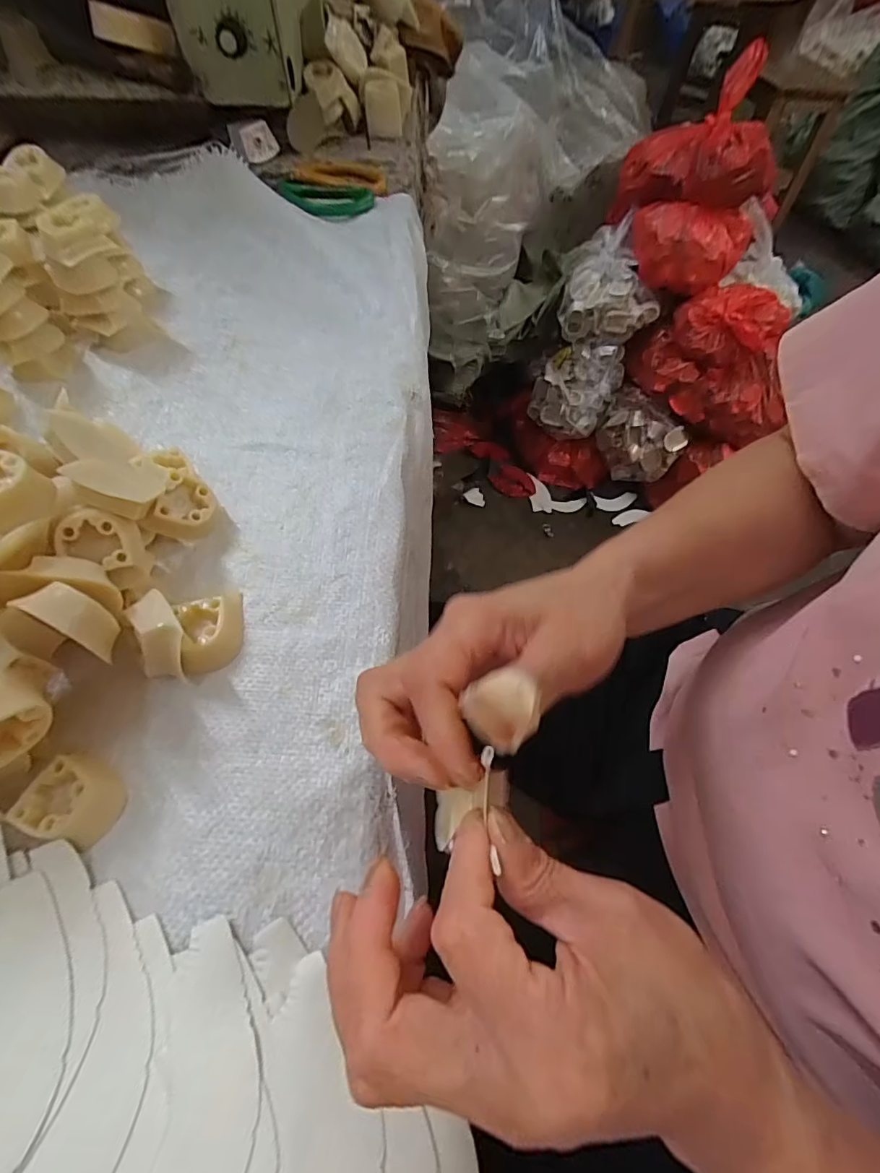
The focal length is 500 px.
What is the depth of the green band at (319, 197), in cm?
48.6
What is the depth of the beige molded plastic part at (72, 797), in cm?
22.6
